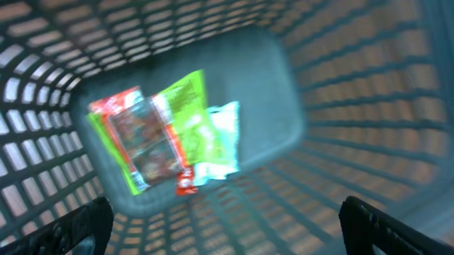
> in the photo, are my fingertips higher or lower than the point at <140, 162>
In the photo, the fingertips appear lower than the point at <140, 162>.
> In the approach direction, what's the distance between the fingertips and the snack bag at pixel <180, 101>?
25.1 centimetres from the fingertips.
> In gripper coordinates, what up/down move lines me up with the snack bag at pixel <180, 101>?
The gripper's vertical error to the snack bag at pixel <180, 101>, expressed in its own frame, is 4.2 centimetres down.
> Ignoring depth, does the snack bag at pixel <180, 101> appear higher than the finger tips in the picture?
Yes.
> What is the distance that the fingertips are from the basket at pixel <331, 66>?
The gap is 29.8 centimetres.
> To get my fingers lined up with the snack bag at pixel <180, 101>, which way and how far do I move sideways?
6.9 centimetres to the left to line up with the snack bag at pixel <180, 101>.
